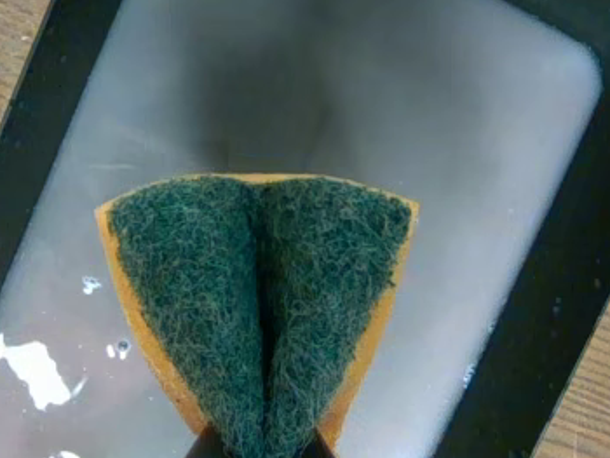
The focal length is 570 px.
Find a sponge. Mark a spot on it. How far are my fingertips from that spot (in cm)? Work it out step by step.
Where the fingertips would meet: at (255, 445), depth ≈ 9.5 cm
Sponge: at (258, 258), depth ≈ 9.6 cm
Forward = object depth − fingertip depth = 9.6 − 9.5 = 0.1 cm
Right of the fingertips ≈ 0.1 cm
Down from the fingertips ≈ -3.1 cm
Total distance = √(forward² + right² + down²) = √(0.1² + 0.1² + (-3.1)²) = 3.1 cm
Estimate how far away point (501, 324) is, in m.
0.213
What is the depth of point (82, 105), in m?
0.187
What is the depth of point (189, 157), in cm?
19.4
